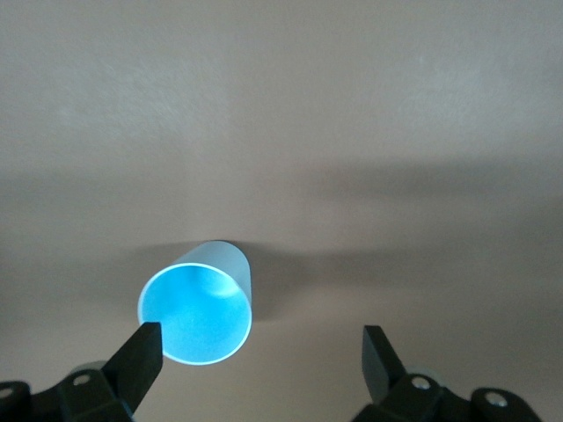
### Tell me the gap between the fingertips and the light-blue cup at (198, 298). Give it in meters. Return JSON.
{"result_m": 0.151}

